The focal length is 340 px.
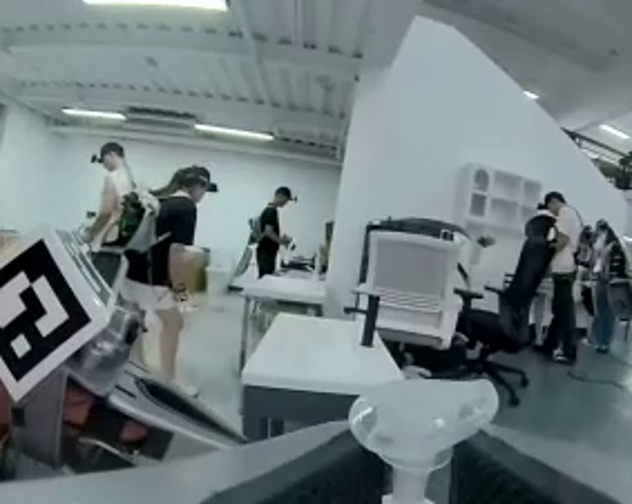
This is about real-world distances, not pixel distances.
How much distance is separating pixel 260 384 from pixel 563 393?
211.6 centimetres

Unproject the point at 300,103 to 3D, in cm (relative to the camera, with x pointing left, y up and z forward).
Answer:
(27.9, 203.5, 457.5)

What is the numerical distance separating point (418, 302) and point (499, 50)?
22.980 feet

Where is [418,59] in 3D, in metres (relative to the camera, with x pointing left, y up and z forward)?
(-1.014, 2.131, 3.287)

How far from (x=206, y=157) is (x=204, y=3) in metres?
3.71

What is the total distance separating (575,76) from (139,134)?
8.95 m

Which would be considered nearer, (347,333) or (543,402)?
(347,333)

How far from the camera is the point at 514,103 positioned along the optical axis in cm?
345.1

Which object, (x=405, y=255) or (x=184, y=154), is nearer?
(x=405, y=255)

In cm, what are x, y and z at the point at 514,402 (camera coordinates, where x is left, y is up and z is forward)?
(-112.3, -91.2, 164.7)

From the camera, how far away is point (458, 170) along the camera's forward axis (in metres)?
3.35

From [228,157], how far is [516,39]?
632.8 centimetres

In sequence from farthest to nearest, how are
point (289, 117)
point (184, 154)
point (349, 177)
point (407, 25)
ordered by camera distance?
point (184, 154)
point (289, 117)
point (349, 177)
point (407, 25)

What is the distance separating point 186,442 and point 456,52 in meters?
4.37

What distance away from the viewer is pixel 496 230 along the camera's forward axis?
3340mm

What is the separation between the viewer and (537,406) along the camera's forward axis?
5.311 feet

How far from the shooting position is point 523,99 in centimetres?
346.4

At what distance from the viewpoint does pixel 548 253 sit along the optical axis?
165.2cm

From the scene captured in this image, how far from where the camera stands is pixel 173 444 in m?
0.18

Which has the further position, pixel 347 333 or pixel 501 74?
pixel 501 74

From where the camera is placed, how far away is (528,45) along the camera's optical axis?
5.90 m

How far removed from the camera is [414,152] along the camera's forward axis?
10.670 feet

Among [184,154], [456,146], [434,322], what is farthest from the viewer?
[184,154]
